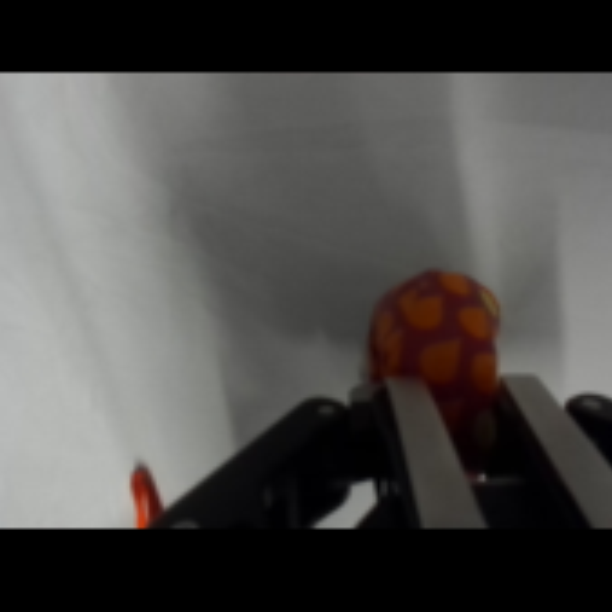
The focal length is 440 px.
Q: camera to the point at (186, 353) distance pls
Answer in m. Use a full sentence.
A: The z-distance from the camera to the point at (186, 353) is 0.17 meters.
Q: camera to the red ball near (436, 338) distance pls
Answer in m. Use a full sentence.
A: The z-distance from the camera to the red ball near (436, 338) is 0.12 meters.
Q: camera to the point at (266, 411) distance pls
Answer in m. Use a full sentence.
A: The z-distance from the camera to the point at (266, 411) is 0.18 meters.
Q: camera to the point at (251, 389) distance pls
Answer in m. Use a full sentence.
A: The z-distance from the camera to the point at (251, 389) is 0.18 meters.
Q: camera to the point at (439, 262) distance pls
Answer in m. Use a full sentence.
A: The z-distance from the camera to the point at (439, 262) is 0.16 meters.
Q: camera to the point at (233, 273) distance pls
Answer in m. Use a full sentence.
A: The z-distance from the camera to the point at (233, 273) is 0.17 meters.
